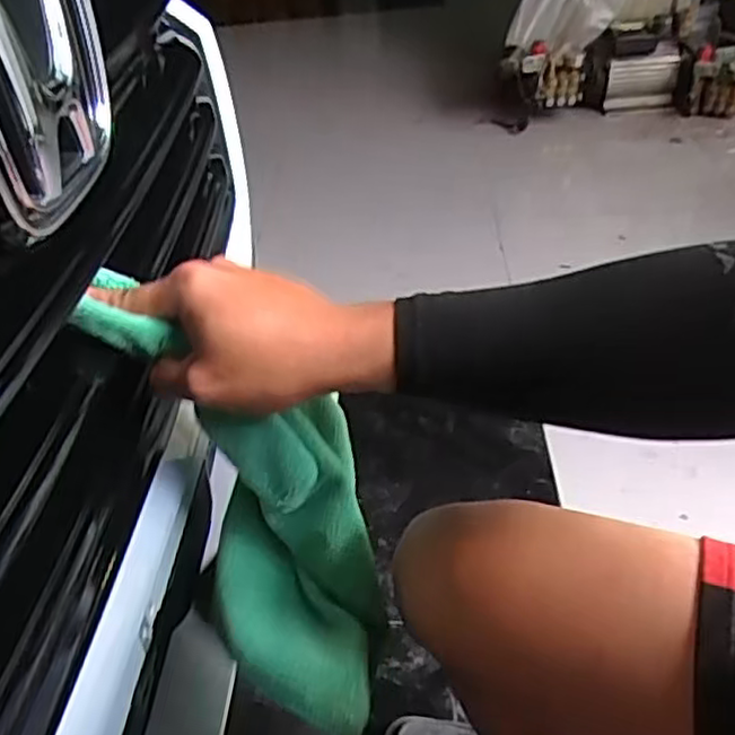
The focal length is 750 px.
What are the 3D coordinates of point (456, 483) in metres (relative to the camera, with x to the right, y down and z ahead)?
(0.143, 0.188, 1.190)

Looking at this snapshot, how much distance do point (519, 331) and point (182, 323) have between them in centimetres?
17.6

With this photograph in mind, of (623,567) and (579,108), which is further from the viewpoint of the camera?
(579,108)

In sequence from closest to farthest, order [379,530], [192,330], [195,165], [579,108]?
[192,330] → [195,165] → [379,530] → [579,108]

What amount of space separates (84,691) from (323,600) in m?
0.16

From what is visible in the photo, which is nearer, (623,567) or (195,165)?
(623,567)

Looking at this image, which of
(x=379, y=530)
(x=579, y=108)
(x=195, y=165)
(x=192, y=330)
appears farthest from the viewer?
(x=579, y=108)

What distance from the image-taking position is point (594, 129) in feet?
8.85

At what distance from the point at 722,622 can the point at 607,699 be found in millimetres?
73

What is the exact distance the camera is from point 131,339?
38.7 cm

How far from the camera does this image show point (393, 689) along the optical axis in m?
0.91

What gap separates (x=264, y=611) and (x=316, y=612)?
3.4 cm

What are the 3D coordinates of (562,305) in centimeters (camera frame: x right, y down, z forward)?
(10.0, -3.1, 39.4)

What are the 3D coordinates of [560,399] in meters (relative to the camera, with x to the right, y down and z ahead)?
(0.101, 0.017, 0.395)

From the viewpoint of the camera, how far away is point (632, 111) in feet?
8.83

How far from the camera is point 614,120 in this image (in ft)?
8.87

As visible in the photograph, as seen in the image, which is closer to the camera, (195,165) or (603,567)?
(603,567)

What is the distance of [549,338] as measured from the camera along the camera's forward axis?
0.40 m

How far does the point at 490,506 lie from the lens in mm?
461

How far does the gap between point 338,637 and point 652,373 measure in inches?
9.52

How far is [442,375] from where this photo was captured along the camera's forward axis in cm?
39.6

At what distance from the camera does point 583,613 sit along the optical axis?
398 millimetres

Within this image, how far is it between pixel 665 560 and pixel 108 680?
12.25 inches
